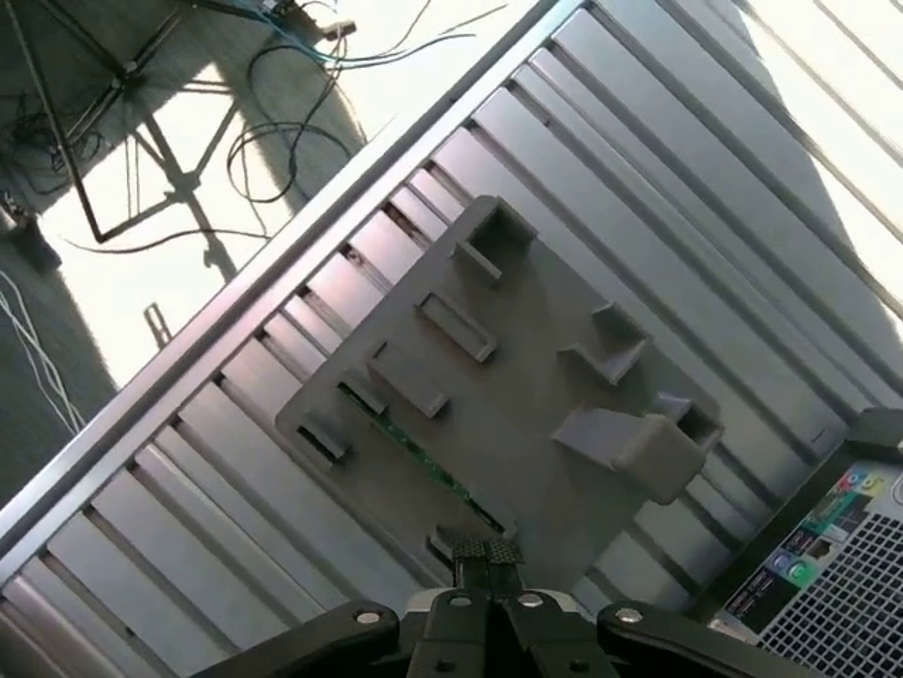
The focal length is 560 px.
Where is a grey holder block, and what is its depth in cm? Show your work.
Position in the image: (646, 451)
Edges: (614, 472), (649, 414)
Size in the image = sqrt((649 - 614)**2 + (472 - 414)**2) = 68 px
Physical size ~ 2.8 cm
Distance from the camera = focal length * physical size / size in the image = 560 * 2.8 / 68 = 23.1 cm
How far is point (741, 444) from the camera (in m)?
0.375
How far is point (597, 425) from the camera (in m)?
0.306
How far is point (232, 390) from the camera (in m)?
0.369
